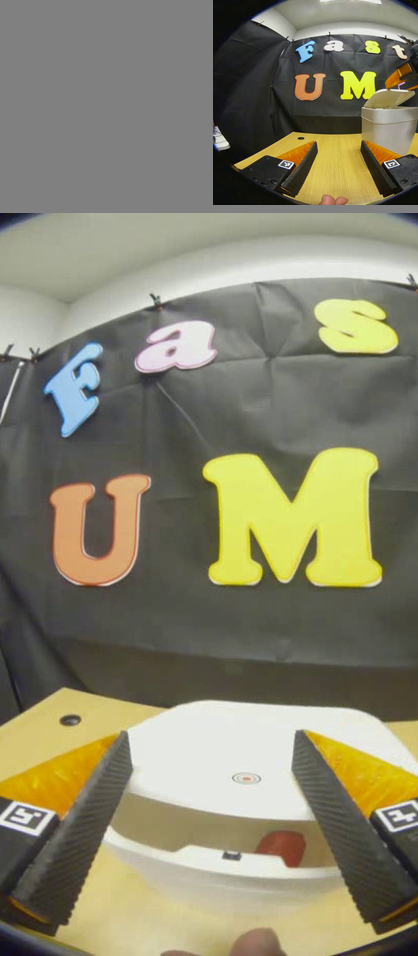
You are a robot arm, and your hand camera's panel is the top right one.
Query: Camera-to-spot at <355, 132> range?
Result: Approximately 0.699 m.
Query: How far is the wooden table at pixel <336, 168> from me, looking through this camera?
Result: Approximately 0.276 m.
Query: So how far away from us is the spot at <358, 62> in this picture?
Result: Approximately 0.727 m.
Query: depth from camera for the white bin at pixel <389, 130>
Result: Approximately 0.181 m.
